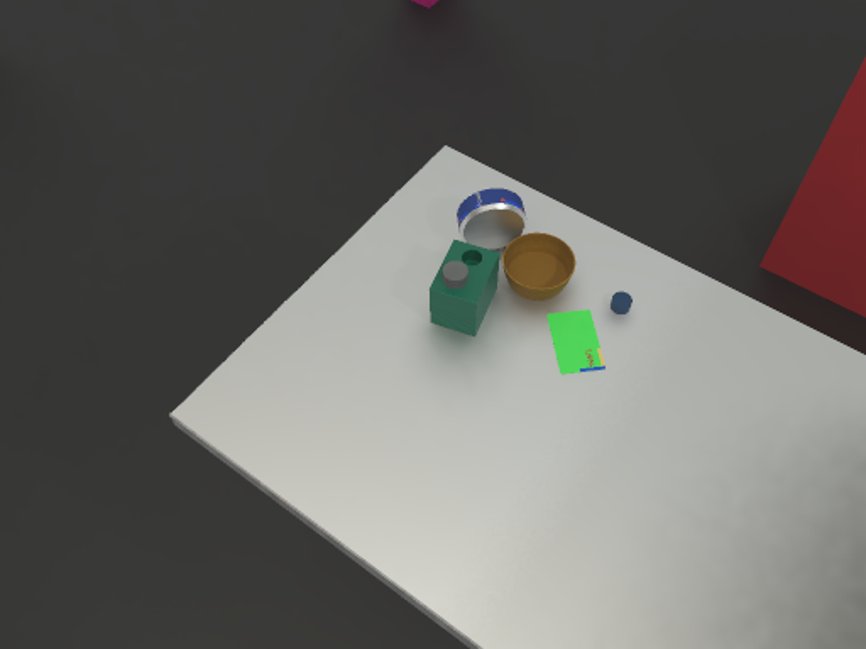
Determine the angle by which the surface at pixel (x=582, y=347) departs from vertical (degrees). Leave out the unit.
90
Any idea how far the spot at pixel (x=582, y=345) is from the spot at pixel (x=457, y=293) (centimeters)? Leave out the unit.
17
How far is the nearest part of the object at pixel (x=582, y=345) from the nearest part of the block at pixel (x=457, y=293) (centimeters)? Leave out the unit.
7
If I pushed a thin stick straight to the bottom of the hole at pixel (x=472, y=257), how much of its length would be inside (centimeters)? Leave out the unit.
2
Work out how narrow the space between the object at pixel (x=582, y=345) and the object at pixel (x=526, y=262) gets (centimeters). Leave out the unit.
2
